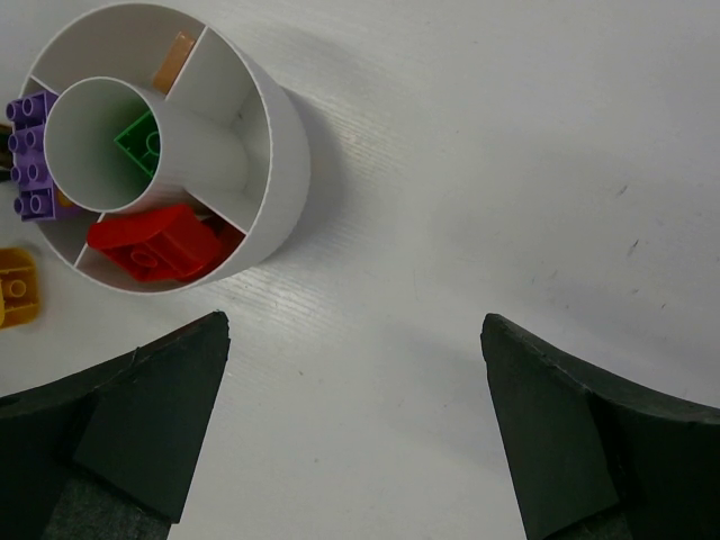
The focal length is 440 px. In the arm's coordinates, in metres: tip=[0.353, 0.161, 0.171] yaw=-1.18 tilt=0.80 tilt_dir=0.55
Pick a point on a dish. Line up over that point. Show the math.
Dish: at (276, 170)
Where the gripper would land: (401, 274)
Gap right in the picture ≈ -0.054 m
Gap up in the picture ≈ 0.060 m
Picture right, in the arm's axes = (cos(yaw), sin(yaw)) = (cos(-1.18), sin(-1.18)) = (0.381, -0.925)
Picture up, in the arm's axes = (-sin(yaw), cos(yaw)) = (0.925, 0.381)
Move = gap right × picture right + gap up × picture up = -0.054 × (0.381, -0.925) + 0.060 × (0.925, 0.381) = (0.035, 0.073) m
New position = tip + move = (0.353, 0.161) + (0.035, 0.073) = (0.388, 0.234) m
Distance to move = √(0.035² + 0.073²) = 0.081 m
Lined up before moving (within 0.02 m)? 0.081 ≥ 0.02, so no
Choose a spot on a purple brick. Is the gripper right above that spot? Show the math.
Purple brick: at (32, 158)
Where the gripper would land: (401, 274)
Gap right in the picture ≈ -0.180 m
Gap up in the picture ≈ 0.068 m
Picture right, in the arm's axes = (cos(yaw), sin(yaw)) = (cos(-1.18), sin(-1.18)) = (0.381, -0.925)
Picture up, in the arm's axes = (-sin(yaw), cos(yaw)) = (0.925, 0.381)
Move = gap right × picture right + gap up × picture up = -0.180 × (0.381, -0.925) + 0.068 × (0.925, 0.381) = (-0.006, 0.192) m
New position = tip + move = (0.353, 0.161) + (-0.006, 0.192) = (0.347, 0.353) m
Distance to move = √((-0.006)² + 0.192²) = 0.192 m
Lined up (within 0.02 m)? 0.192 ≥ 0.02, so no
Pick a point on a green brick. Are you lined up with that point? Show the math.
Green brick: at (137, 145)
Where the gripper would land: (401, 274)
Gap right in the picture ≈ -0.135 m
Gap up in the picture ≈ 0.076 m
Picture right, in the arm's axes = (cos(yaw), sin(yaw)) = (cos(-1.18), sin(-1.18)) = (0.381, -0.925)
Picture up, in the arm's axes = (-sin(yaw), cos(yaw)) = (0.925, 0.381)
Move = gap right × picture right + gap up × picture up = -0.135 × (0.381, -0.925) + 0.076 × (0.925, 0.381) = (0.019, 0.154) m
New position = tip + move = (0.353, 0.161) + (0.019, 0.154) = (0.372, 0.315) m
Distance to move = √(0.019² + 0.154²) = 0.155 m
Lined up (within 0.02 m)? 0.155 ≥ 0.02, so no
